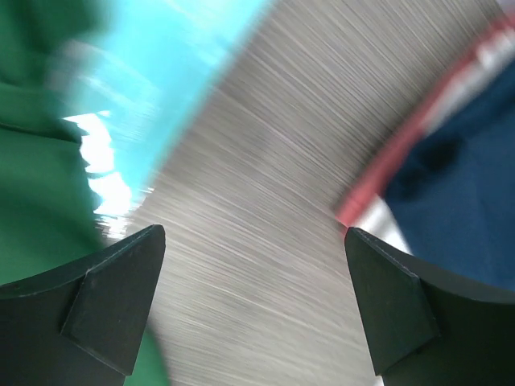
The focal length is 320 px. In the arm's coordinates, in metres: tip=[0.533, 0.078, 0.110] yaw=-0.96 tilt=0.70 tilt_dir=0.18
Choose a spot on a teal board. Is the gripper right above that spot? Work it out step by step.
Teal board: pixel (162, 65)
Where the gripper would land: (215, 189)
Gap right in the image ≈ -0.032 m
Gap up in the image ≈ 0.082 m
Image right, in the arm's axes = (cos(yaw), sin(yaw)) = (cos(-0.96), sin(-0.96)) = (0.574, -0.819)
Image up, in the arm's axes = (-sin(yaw), cos(yaw)) = (0.819, 0.574)
Move = gap right × image right + gap up × image up = -0.032 × (0.574, -0.819) + 0.082 × (0.819, 0.574) = (0.049, 0.073) m
Goal = tip + move = (0.533, 0.078) + (0.049, 0.073) = (0.582, 0.151) m
Distance to move = √(0.049² + 0.073²) = 0.088 m
Lined up (within 0.02 m)? 0.088 ≥ 0.02, so no
